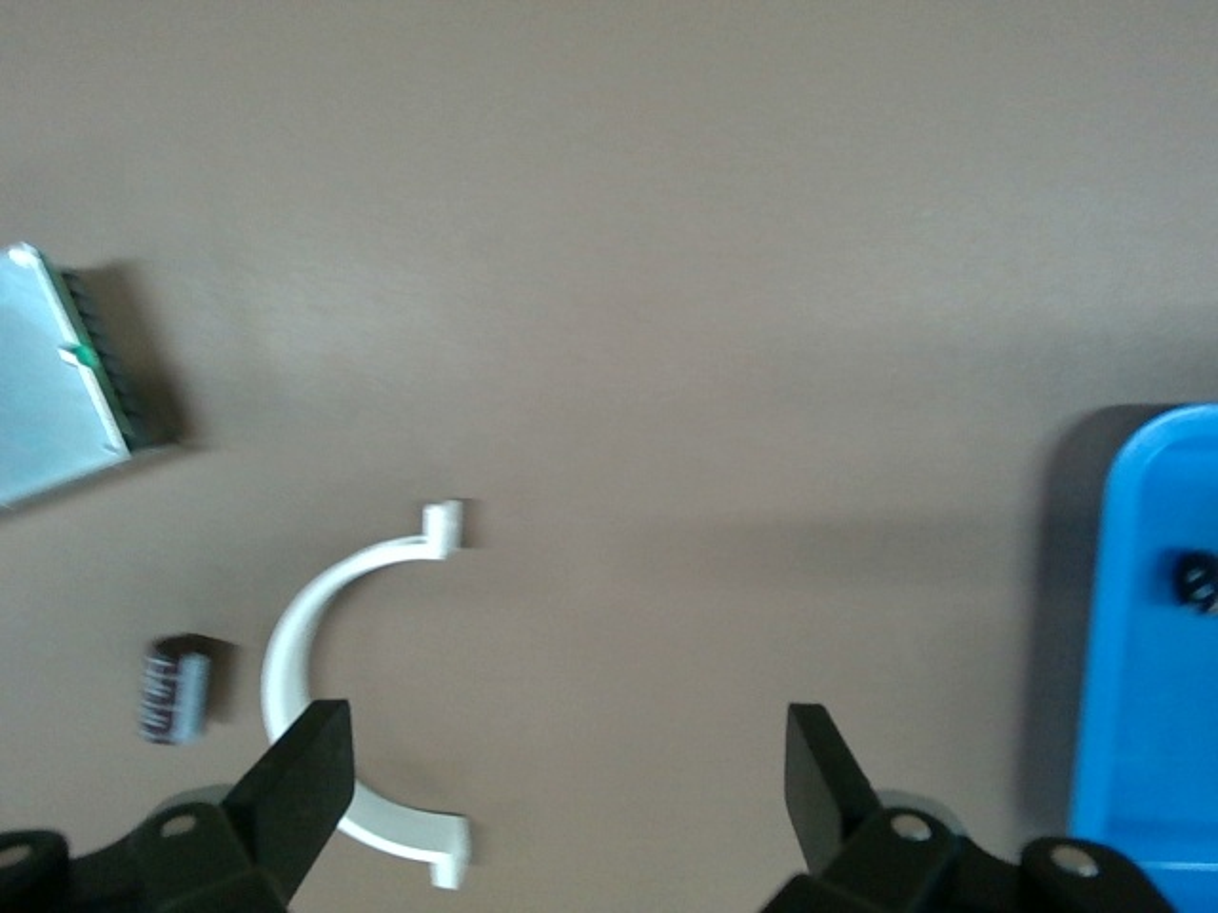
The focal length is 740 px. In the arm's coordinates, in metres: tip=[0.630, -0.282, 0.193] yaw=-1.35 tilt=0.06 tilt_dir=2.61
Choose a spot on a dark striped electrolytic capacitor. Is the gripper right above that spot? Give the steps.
Dark striped electrolytic capacitor: at (176, 660)
Where the gripper would land: (610, 538)
Offset right in the picture ~ -0.212 m
Offset up in the picture ~ -0.054 m
Picture right, in the arm's axes = (cos(yaw), sin(yaw)) = (cos(-1.35), sin(-1.35)) = (0.219, -0.976)
Picture up, in the arm's axes = (-sin(yaw), cos(yaw)) = (0.976, 0.219)
Move = offset right * picture right + offset up * picture up = -0.212 * (0.219, -0.976) + (-0.054) * (0.976, 0.219) = (-0.099, 0.195) m
Goal = tip + move = (0.630, -0.282) + (-0.099, 0.195) = (0.531, -0.087) m
Distance to move = sqrt((-0.099)**2 + 0.195**2) = 0.219 m
Lined up (within 0.02 m)? 0.219 >= 0.02, so no
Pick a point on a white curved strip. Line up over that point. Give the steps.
White curved strip: at (432, 837)
Where the gripper would land: (610, 538)
Offset right in the picture ~ -0.094 m
Offset up in the picture ~ -0.155 m
Picture right, in the arm's axes = (cos(yaw), sin(yaw)) = (cos(-1.35), sin(-1.35)) = (0.219, -0.976)
Picture up, in the arm's axes = (-sin(yaw), cos(yaw)) = (0.976, 0.219)
Move = offset right * picture right + offset up * picture up = -0.094 * (0.219, -0.976) + (-0.155) * (0.976, 0.219) = (-0.172, 0.058) m
Goal = tip + move = (0.630, -0.282) + (-0.172, 0.058) = (0.458, -0.224) m
Distance to move = sqrt((-0.172)**2 + 0.058**2) = 0.182 m
Lined up already (within 0.02 m)? 0.182 >= 0.02, so no
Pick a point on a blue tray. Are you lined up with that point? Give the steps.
Blue tray: at (1148, 727)
Where the gripper would land: (610, 538)
Offset right in the picture ~ 0.266 m
Offset up in the picture ~ -0.100 m
Picture right, in the arm's axes = (cos(yaw), sin(yaw)) = (cos(-1.35), sin(-1.35)) = (0.219, -0.976)
Picture up, in the arm's axes = (-sin(yaw), cos(yaw)) = (0.976, 0.219)
Move = offset right * picture right + offset up * picture up = 0.266 * (0.219, -0.976) + (-0.100) * (0.976, 0.219) = (-0.039, -0.282) m
Goal = tip + move = (0.630, -0.282) + (-0.039, -0.282) = (0.591, -0.564) m
Distance to move = sqrt((-0.039)**2 + (-0.282)**2) = 0.285 m
Lined up (within 0.02 m)? 0.285 >= 0.02, so no
